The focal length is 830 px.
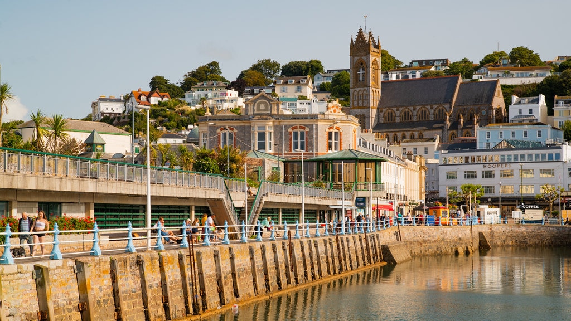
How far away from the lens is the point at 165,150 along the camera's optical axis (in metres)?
75.2

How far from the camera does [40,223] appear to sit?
84.6 feet

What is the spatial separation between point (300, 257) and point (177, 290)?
42.9ft

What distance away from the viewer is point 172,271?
28.5 meters

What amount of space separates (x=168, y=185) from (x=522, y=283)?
22.0 m

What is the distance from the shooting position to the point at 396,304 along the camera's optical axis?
38812 mm

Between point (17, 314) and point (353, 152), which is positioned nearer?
point (17, 314)

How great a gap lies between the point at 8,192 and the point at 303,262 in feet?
48.2

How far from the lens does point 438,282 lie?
4894 cm

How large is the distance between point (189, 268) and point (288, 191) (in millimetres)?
33400

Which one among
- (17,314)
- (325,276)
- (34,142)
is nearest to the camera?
(17,314)

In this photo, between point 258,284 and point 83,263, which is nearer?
point 83,263

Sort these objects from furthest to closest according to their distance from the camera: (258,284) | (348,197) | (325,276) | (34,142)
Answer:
(348,197)
(34,142)
(325,276)
(258,284)

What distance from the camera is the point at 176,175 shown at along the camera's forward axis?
154ft

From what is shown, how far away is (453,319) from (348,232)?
1695cm

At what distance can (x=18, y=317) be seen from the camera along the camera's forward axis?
21172mm

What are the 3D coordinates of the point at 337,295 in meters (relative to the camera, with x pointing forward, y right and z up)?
(40.25, 2.53, -6.54)

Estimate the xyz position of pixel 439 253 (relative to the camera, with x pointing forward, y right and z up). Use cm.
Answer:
(7069, 1314, -796)

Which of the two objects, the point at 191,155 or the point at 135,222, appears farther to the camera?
the point at 191,155

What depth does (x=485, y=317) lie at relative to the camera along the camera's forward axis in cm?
3562

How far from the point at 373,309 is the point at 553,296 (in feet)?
39.2

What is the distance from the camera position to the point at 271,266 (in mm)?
37281

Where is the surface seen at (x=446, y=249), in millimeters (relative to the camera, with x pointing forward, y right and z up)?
(71875, 13943, -7709)
